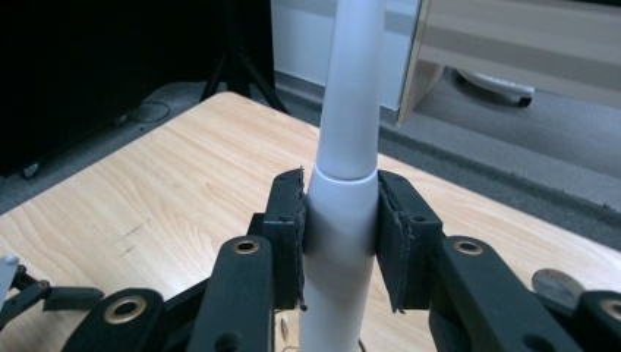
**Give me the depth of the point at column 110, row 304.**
About 57 millimetres.

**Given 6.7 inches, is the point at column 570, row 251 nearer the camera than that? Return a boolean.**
False

